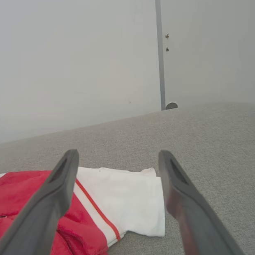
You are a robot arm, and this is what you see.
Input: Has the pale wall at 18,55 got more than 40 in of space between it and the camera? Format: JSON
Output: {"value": false}
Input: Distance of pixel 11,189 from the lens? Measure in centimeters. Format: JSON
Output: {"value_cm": 22.0}
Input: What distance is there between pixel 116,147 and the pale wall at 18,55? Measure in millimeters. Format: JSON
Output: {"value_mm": 378}
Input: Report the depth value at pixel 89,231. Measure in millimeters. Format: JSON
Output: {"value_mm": 184}
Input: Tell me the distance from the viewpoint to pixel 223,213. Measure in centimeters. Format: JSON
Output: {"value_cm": 22.1}
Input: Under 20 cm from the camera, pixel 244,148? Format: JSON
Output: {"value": false}
